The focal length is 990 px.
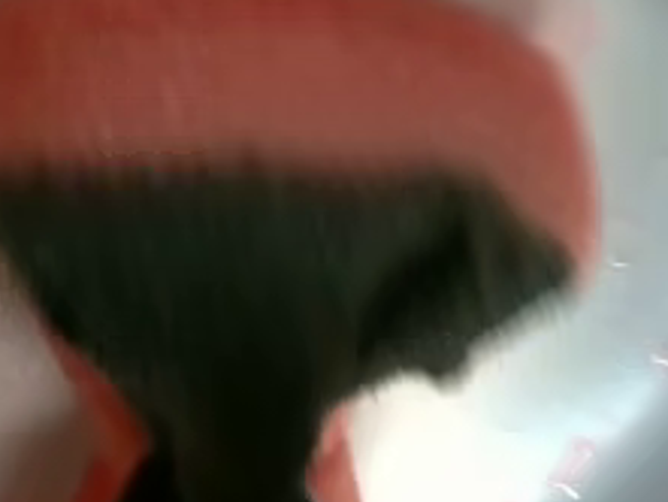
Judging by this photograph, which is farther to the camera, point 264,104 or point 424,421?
point 424,421

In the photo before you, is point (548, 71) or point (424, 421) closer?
point (548, 71)

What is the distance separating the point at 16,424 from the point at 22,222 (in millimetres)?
27

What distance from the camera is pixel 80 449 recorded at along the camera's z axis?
0.359ft

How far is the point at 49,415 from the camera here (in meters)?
0.107

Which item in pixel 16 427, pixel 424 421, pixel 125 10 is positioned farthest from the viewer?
pixel 424 421

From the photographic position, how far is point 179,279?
0.311 ft

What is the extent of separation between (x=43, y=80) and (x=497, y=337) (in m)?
0.061

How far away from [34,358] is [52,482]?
1.6cm

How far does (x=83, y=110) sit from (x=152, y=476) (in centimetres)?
3.3

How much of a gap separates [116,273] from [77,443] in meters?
0.026

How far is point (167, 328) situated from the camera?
0.311 feet

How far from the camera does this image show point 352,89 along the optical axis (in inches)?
3.72

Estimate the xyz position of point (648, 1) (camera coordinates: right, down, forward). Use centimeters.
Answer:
(3.0, -2.4, 9.6)

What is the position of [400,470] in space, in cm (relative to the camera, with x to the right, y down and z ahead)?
(0.8, 2.8, 13.0)

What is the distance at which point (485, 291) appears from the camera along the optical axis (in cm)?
11.2

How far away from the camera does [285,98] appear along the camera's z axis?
9.3 cm

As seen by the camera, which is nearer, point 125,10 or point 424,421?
point 125,10

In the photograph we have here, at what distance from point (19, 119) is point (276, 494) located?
0.131 ft

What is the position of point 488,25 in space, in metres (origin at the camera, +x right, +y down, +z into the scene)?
(0.015, -0.022, 0.097)

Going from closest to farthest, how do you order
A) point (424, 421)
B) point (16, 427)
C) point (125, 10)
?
point (125, 10), point (16, 427), point (424, 421)

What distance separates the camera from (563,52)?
0.327 feet

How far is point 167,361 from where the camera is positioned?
96mm
